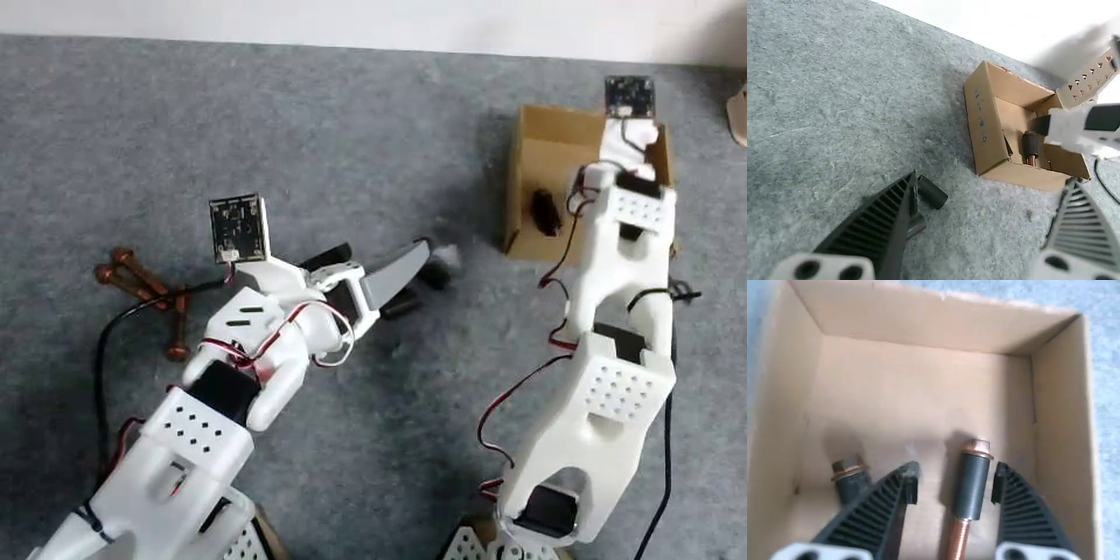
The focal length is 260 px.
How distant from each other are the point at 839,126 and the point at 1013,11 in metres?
0.355

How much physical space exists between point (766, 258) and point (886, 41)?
281mm

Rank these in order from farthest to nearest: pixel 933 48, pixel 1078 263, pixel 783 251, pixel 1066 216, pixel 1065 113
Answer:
1. pixel 933 48
2. pixel 1065 113
3. pixel 783 251
4. pixel 1066 216
5. pixel 1078 263

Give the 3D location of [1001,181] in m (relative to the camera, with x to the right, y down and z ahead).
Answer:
(0.084, 0.052, 0.329)

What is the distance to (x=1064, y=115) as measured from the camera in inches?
10.30

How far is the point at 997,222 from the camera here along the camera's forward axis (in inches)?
11.59

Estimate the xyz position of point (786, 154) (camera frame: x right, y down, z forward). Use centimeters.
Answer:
(-12.1, 1.3, 21.7)

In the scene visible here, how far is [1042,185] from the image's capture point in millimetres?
349

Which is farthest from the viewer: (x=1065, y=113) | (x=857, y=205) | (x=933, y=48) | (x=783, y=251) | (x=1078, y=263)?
(x=933, y=48)

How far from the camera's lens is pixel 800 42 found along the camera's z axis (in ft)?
0.924

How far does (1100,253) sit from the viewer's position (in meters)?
0.077

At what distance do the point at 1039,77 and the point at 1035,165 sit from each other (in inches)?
9.57

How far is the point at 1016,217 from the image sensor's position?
31.4cm

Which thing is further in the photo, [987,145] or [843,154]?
[987,145]

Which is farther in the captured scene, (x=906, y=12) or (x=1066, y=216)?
(x=906, y=12)

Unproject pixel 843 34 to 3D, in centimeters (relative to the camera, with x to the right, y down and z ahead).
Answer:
(-11.1, -12.8, 32.0)

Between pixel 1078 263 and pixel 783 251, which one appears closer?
pixel 1078 263

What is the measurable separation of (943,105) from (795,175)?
0.652 ft

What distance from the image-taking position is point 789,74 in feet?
0.839

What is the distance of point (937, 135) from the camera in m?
0.315

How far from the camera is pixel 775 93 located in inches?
9.40

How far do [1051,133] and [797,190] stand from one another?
24.4 centimetres

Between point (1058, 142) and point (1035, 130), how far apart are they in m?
0.040
